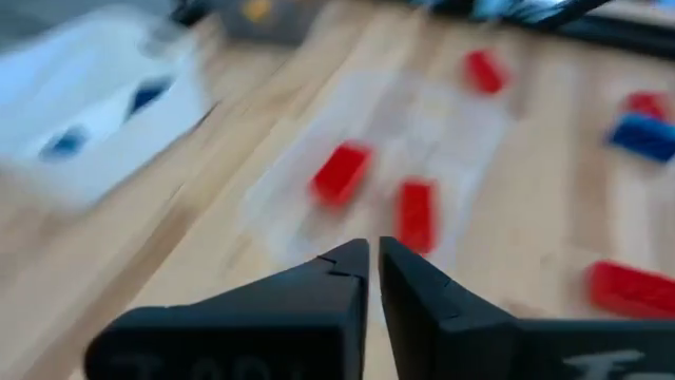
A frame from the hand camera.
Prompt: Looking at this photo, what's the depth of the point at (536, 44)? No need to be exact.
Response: Measured from the camera, the point at (536, 44) is 50 cm away.

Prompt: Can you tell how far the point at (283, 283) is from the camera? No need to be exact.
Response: The camera sees the point at (283, 283) at a depth of 7 cm.

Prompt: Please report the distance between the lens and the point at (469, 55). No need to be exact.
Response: The camera is separated from the point at (469, 55) by 46 cm.

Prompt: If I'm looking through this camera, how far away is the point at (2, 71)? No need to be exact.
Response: The point at (2, 71) has a depth from the camera of 32 cm.

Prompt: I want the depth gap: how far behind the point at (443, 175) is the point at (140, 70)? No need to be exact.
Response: From the viewpoint, the point at (140, 70) is farther than the point at (443, 175) by approximately 6 cm.

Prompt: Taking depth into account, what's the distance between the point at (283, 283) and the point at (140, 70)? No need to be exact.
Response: The estimated distance from the point at (140, 70) to the point at (283, 283) is 44 cm.

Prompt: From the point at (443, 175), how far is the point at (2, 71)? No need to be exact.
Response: The 3D distance between the point at (443, 175) and the point at (2, 71) comes to 44 cm.

